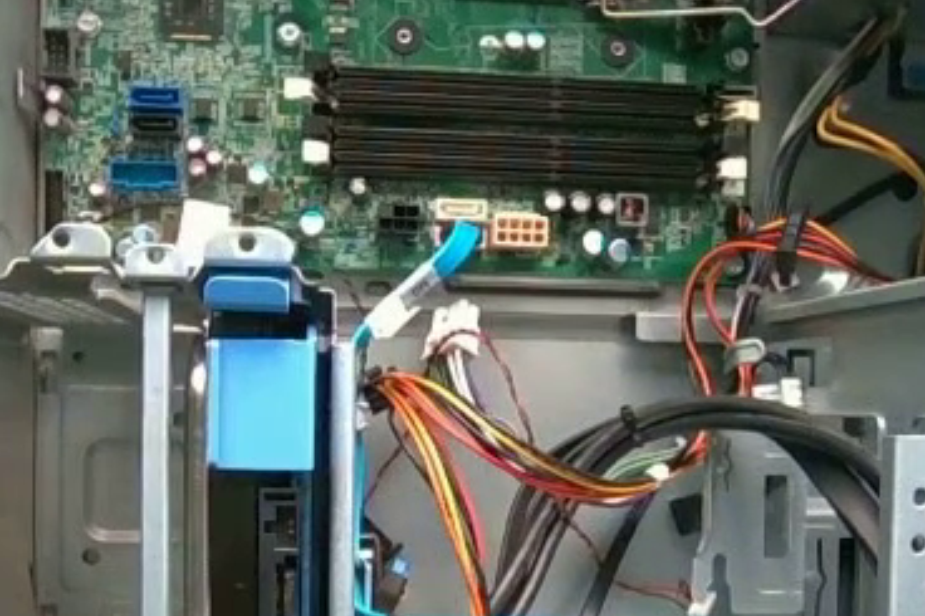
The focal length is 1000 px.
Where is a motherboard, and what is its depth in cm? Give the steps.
Location: (328, 28)
Edge pixels: (43, 49), (755, 49)
Size in the image = 755 - 43 = 712 px
True size ~ 24.9 cm
Distance = focal length * true size / size in the image = 1000 * 24.9 / 712 = 35.0 cm
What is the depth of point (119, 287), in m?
0.250
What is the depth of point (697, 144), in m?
0.353
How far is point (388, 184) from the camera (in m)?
0.347
